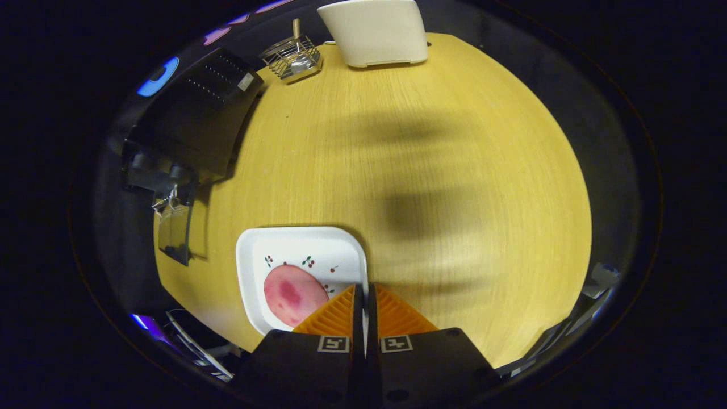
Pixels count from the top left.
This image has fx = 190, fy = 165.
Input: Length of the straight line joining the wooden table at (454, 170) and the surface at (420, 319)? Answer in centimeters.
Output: 13.6cm
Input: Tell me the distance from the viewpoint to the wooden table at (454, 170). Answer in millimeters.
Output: 148mm
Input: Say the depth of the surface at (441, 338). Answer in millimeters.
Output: 60mm
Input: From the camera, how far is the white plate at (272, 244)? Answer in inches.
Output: 6.9in
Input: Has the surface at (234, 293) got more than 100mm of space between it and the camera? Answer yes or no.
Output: Yes
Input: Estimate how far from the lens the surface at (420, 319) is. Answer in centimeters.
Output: 8.7cm
